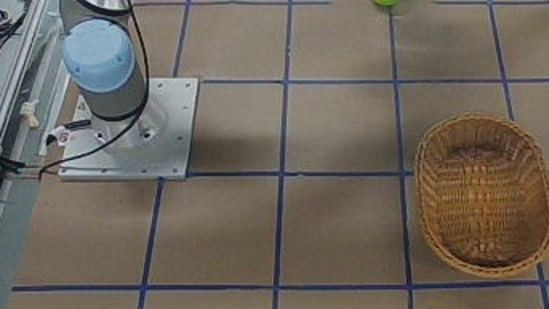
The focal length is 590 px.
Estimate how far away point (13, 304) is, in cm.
104.6
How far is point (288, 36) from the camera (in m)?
1.362
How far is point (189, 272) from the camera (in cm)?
107.9
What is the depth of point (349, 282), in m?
1.065
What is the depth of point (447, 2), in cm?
141.5
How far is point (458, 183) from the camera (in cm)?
114.7
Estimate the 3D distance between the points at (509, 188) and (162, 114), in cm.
70.6
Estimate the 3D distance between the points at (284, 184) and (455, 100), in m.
0.417
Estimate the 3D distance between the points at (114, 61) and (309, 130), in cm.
39.9
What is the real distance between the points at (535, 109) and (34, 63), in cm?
192.6
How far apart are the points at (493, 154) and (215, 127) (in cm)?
57.5
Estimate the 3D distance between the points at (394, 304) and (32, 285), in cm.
64.9
